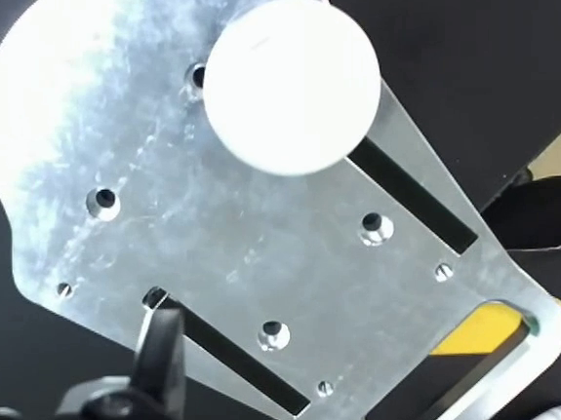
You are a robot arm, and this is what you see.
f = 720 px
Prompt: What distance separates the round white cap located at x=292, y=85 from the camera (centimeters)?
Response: 21

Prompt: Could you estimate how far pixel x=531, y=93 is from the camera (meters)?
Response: 0.33

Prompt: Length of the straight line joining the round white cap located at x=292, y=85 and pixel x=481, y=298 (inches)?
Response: 7

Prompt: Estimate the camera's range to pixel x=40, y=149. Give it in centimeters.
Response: 30

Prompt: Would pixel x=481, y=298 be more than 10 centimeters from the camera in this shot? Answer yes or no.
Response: yes

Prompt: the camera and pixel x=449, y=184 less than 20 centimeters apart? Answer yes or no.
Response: no

